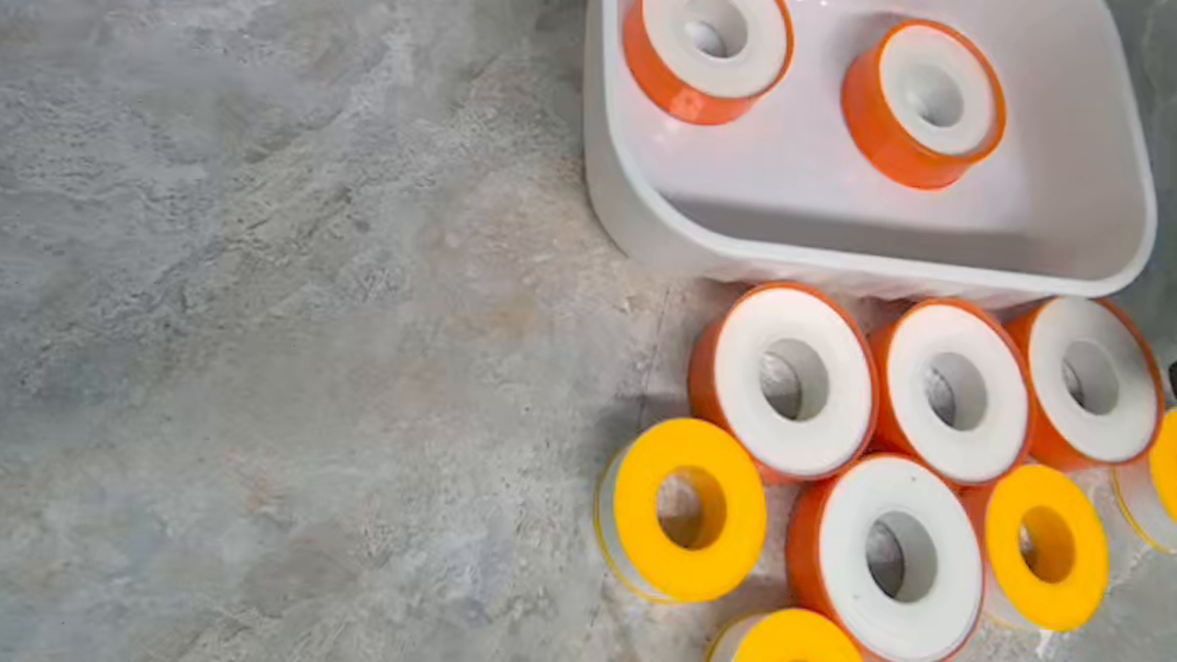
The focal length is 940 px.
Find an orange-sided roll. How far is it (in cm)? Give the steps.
Position in the image: (920, 92)
Edge pixels: (876, 45), (973, 166)
Size in the image = √((973 − 876)² + (166 − 45)²) = 155 px
True size ≈ 6.7 cm
Distance from the camera = focal length × true size / size in the image = 940 × 6.7 / 155 = 40.6 cm
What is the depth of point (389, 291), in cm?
34.8
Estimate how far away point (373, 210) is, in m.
0.36
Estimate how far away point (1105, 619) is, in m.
0.39
